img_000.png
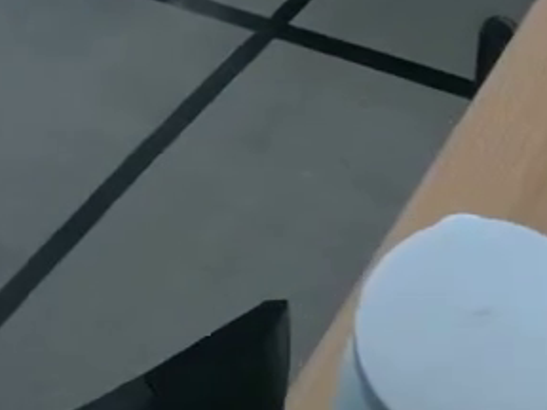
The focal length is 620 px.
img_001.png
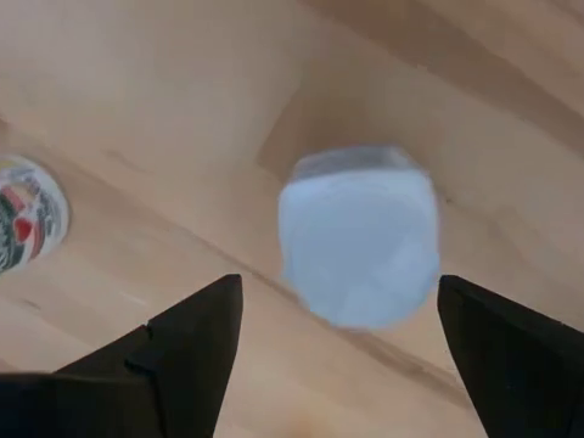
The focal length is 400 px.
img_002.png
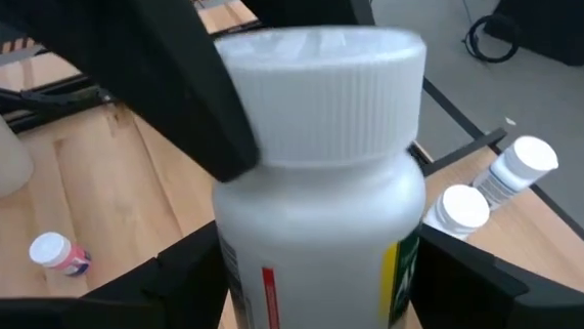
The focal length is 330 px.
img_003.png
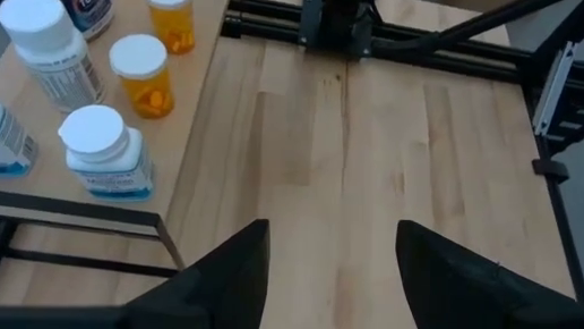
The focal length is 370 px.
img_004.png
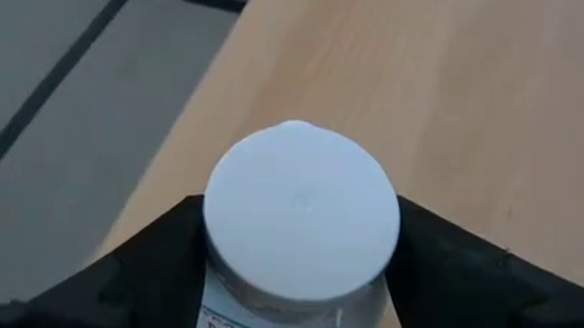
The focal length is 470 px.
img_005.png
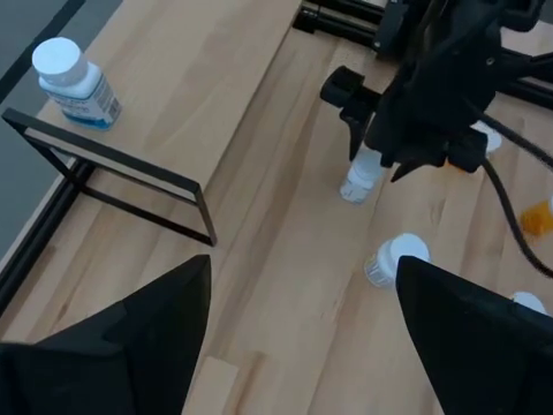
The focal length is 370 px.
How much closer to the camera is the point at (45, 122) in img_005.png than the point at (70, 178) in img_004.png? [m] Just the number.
1.03

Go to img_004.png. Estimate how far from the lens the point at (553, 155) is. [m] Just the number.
0.21

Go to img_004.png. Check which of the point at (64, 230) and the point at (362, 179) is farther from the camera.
point at (64, 230)

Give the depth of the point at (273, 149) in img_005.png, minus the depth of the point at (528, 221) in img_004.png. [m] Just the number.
0.35

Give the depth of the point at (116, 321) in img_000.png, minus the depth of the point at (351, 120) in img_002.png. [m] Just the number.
1.36

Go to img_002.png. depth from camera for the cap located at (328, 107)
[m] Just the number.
0.06

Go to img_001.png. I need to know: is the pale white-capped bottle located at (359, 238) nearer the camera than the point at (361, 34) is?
Yes

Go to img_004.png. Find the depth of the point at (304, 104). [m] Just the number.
0.23

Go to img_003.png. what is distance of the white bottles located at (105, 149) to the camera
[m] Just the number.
0.25

